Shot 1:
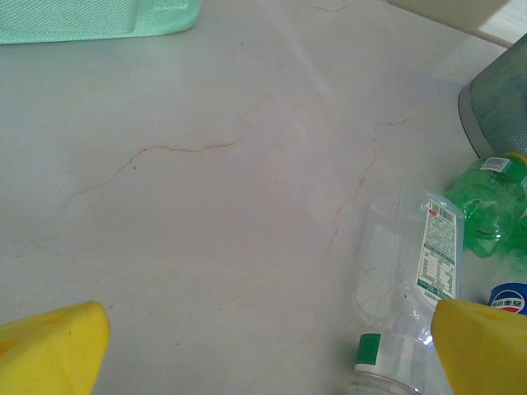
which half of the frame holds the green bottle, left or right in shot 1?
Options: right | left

right

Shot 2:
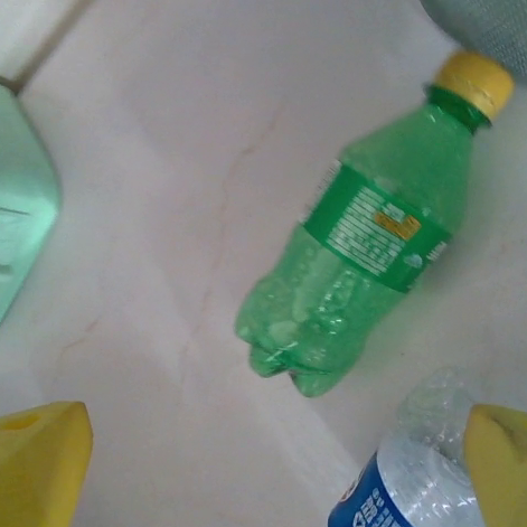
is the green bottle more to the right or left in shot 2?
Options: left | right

right

